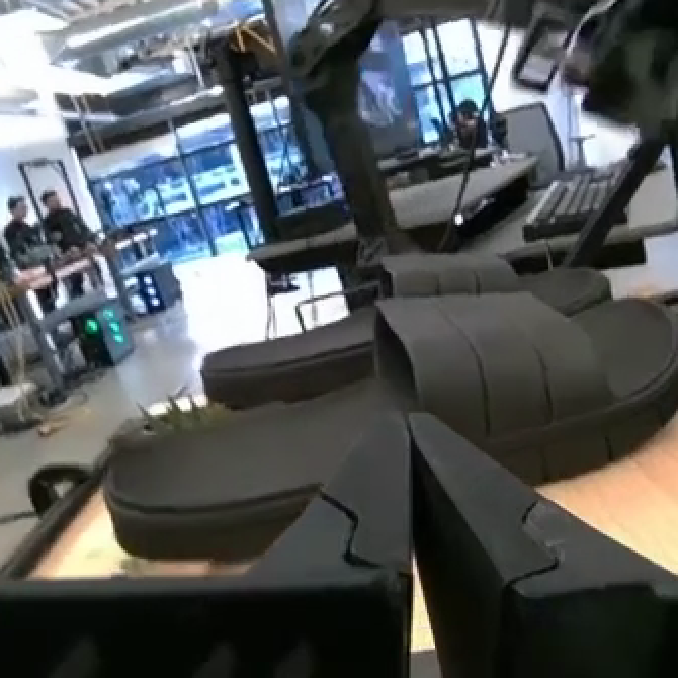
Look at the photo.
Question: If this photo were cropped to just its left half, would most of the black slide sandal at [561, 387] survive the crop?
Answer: No

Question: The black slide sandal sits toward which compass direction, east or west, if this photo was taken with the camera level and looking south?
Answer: West

